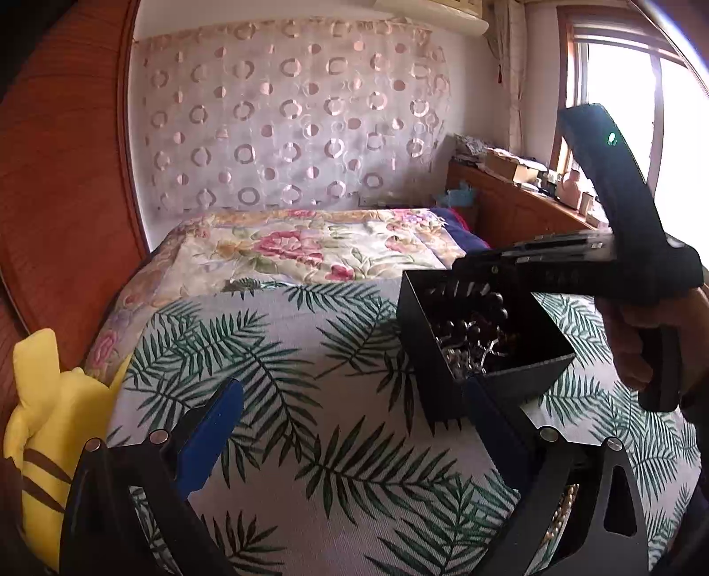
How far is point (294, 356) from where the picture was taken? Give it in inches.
9.3 in

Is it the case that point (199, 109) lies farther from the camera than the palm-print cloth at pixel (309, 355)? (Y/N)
Y

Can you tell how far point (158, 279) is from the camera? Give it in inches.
28.2 in

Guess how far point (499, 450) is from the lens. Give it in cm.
7.1 cm

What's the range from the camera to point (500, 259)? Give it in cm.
16.2 cm

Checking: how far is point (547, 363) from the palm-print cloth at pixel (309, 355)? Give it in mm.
200 mm

